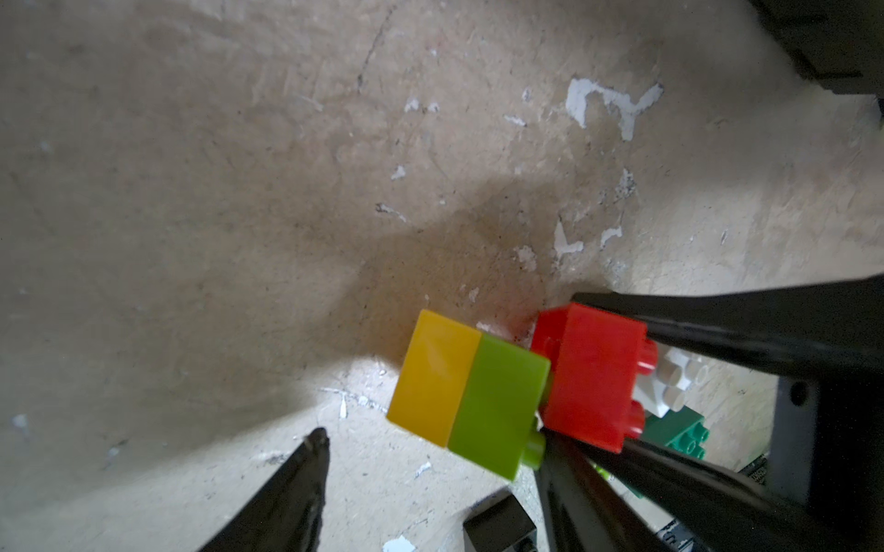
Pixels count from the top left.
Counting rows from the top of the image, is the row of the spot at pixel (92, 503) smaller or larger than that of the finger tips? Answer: Larger.
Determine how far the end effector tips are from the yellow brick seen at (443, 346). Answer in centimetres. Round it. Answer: Approximately 3 centimetres.
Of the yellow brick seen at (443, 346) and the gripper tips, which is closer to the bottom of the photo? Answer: The gripper tips.
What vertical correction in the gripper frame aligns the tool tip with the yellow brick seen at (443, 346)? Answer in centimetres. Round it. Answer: Up: 3 centimetres.
